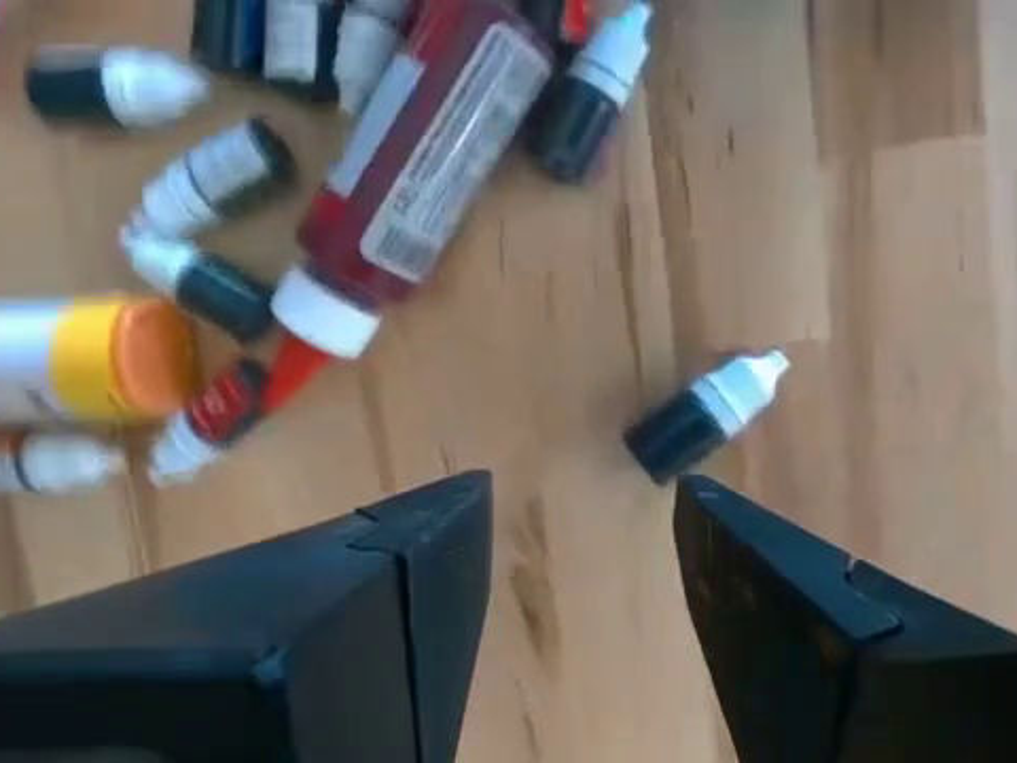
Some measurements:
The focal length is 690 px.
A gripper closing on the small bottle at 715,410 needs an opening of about two centimetres.
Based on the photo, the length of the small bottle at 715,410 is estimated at five centimetres.
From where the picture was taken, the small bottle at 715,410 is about eighteen centimetres away.
